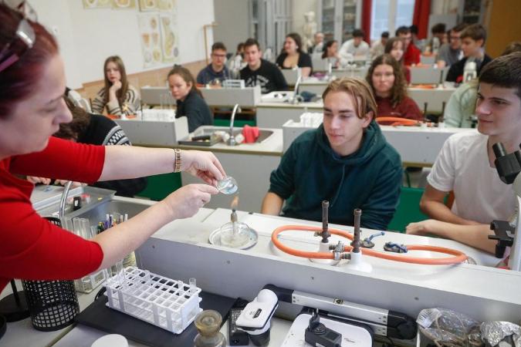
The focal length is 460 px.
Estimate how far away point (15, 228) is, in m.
0.75
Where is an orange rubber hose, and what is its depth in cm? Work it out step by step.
Pixel: (369, 251)
Opposite edges: (272, 237), (465, 259)
Size in pixels = √((465 - 272)² + (259 - 237)²) = 194 px
Real size ≈ 43.5 cm
Distance from the camera = focal length × real size / size in pixels = 460 × 43.5 / 194 = 103.1 cm
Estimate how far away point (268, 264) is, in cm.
102.6
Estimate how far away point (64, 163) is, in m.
1.07
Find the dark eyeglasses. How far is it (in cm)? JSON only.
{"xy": [8, 54], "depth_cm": 70.6}
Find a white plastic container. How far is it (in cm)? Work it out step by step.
Pixel: (153, 298)
Opposite edges: (104, 284), (200, 311)
Size in pixels = √((200 - 104)² + (311 - 284)²) = 100 px
Real size ≈ 22.5 cm
Distance from the camera = focal length × real size / size in pixels = 460 × 22.5 / 100 = 103.5 cm
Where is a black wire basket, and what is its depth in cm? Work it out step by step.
Pixel: (51, 301)
Opposite edges: (49, 217), (52, 331)
Size in pixels = √((52 - 49)² + (331 - 217)²) = 114 px
Real size ≈ 26.3 cm
Distance from the camera = focal length × real size / size in pixels = 460 × 26.3 / 114 = 106.1 cm
